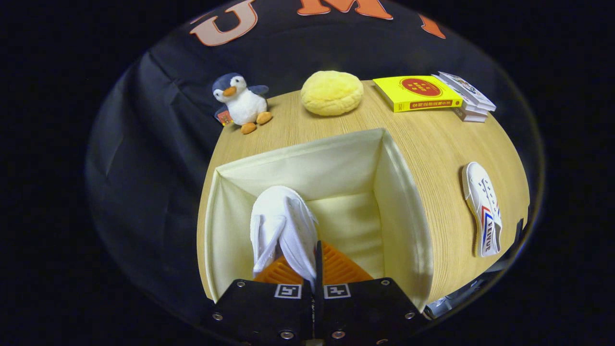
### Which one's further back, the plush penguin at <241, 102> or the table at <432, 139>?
Looks like the plush penguin.

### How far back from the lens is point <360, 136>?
Its depth is about 5.3 in.

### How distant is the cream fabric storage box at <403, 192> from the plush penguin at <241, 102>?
Straight line: 17.1 in.

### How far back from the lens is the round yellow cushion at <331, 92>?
Its depth is about 11.7 in.

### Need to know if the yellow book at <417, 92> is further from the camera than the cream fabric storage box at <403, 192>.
yes

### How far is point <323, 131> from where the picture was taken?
Its depth is about 14.4 in.

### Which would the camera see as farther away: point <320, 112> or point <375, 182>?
I'd go with point <320, 112>.

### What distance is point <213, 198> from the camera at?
Its depth is about 6.1 in.

